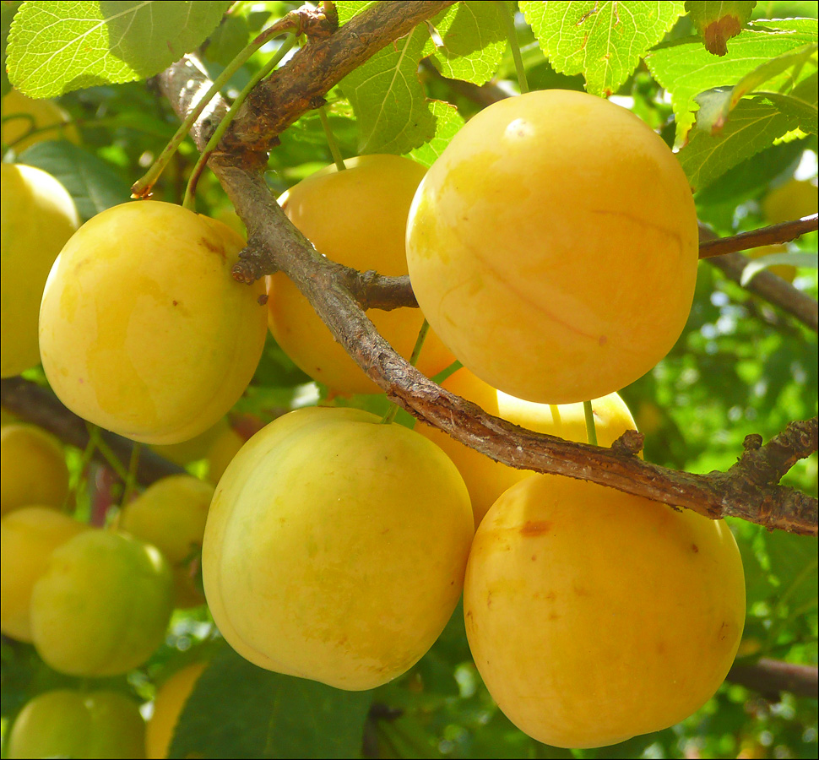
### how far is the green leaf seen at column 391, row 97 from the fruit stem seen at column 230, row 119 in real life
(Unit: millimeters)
27 mm.

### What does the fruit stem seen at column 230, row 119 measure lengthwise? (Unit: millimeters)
25 mm.

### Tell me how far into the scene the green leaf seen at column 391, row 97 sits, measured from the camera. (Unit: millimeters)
165 mm.

